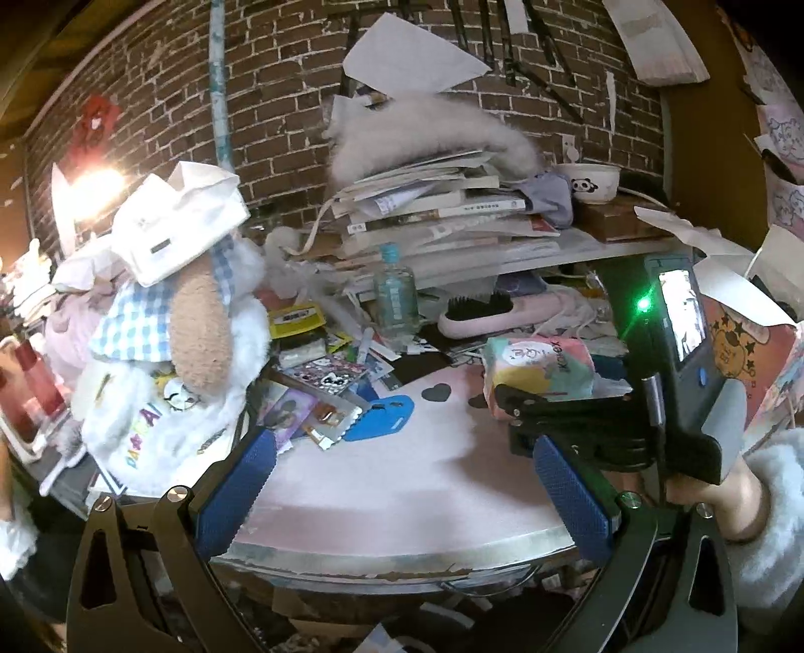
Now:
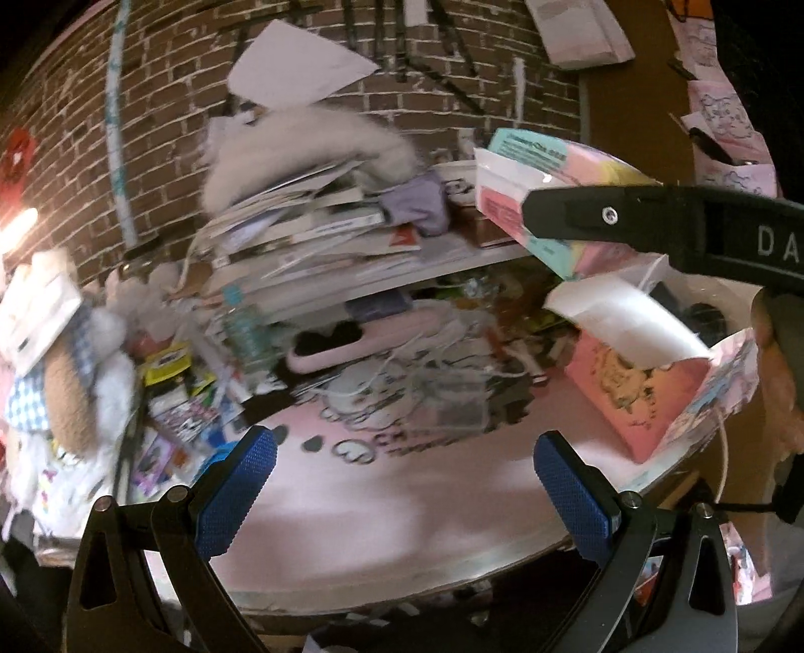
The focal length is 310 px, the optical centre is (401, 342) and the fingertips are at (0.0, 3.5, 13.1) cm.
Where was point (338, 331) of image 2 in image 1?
[493, 300]
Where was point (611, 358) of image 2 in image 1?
[720, 338]
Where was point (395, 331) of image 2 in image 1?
[539, 307]
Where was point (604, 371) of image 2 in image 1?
[715, 350]
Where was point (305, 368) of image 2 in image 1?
[459, 333]
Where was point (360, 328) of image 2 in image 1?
[511, 301]
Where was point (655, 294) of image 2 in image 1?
[754, 282]
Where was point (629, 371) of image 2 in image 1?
[735, 348]
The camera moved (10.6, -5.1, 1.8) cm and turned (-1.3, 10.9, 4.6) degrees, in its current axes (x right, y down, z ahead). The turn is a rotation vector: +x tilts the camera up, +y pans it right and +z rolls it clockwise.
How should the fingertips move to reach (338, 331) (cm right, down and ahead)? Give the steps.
Match in image 1: (493, 300)
Lens distortion: small
Corrected for the turn = (493, 300) rotated by (1.3, -10.9, -4.6) degrees = (428, 290)
Disparity in x = 428 - 338 = 90 px
Pixels from centre = 428 - 401 = 27 px
Depth = (focal length * move right - pixels from centre * move ahead) / disparity = (310 * 10.6 - 27 * 1.8) / 90 = (3286 - 48.6) / 90 = 3237.4 / 90 = 36.0 cm
Right of the camera: about -7.5 cm
Down from the camera: about -1.4 cm
From the fingertips = (right, down, depth) - fingertips = (-7.5, -1.4, 36.0) - (0.0, 3.5, 13.1) = (-7.5, -4.9, 22.9) cm
Between the fingers? no
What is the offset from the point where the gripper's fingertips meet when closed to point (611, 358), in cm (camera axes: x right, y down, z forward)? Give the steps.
Match in image 1: (720, 338)
Lens distortion: too large to triangulate
Depth by eye: about 24.1 cm
Right of the camera: about 19.6 cm
Down from the camera: about 1.4 cm
From the fingertips = (right, down, depth) - fingertips = (19.6, 1.4, 24.1) - (0.0, 3.5, 13.1) = (19.6, -2.1, 11.0) cm
Between the fingers? no
